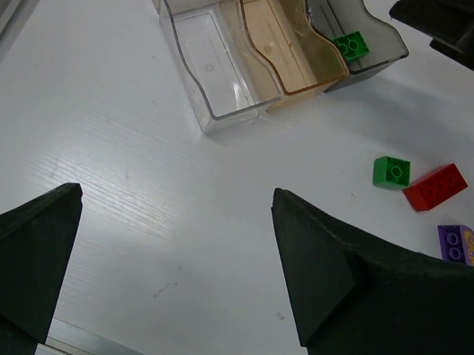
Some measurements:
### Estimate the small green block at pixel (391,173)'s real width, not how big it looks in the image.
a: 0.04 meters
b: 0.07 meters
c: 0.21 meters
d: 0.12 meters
a

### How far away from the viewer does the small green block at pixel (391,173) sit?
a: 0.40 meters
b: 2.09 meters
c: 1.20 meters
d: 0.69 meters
a

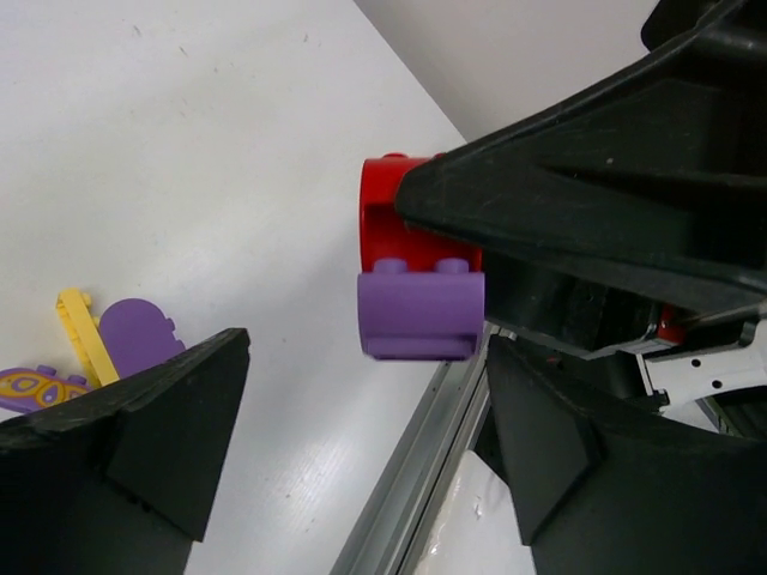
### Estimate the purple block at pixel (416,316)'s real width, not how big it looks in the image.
0.03 meters.

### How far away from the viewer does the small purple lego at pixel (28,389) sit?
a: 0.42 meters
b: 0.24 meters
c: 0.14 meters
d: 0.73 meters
b

